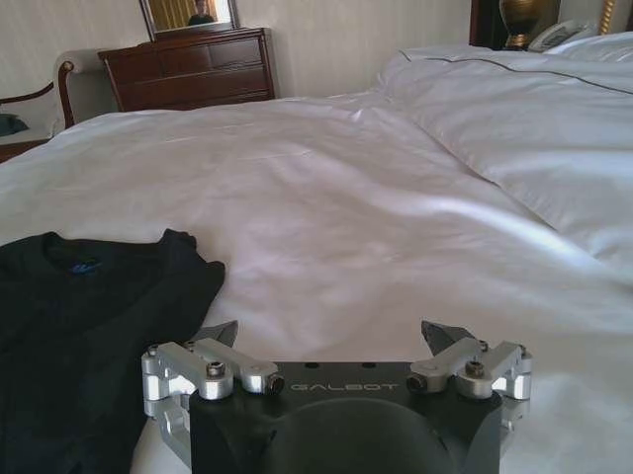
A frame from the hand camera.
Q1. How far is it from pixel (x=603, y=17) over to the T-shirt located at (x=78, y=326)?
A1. 2175 millimetres.

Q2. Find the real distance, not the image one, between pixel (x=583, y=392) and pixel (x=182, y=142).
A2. 869 millimetres.

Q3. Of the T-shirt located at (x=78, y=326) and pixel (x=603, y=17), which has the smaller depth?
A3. The T-shirt located at (x=78, y=326).

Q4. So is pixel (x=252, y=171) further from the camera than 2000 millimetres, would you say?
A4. No.

